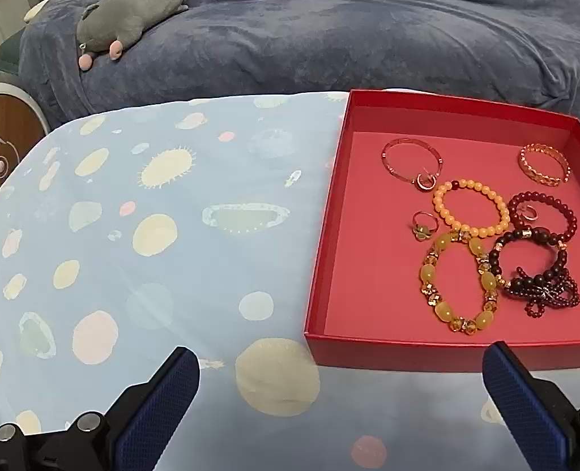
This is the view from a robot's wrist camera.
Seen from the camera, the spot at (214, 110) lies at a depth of 16.2 inches.
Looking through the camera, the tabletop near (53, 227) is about 12.8 inches away.
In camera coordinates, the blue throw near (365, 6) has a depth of 29.5 inches.
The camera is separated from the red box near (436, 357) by 6.3 inches.
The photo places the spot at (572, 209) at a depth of 9.3 inches.
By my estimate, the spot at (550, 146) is 11.0 inches from the camera.
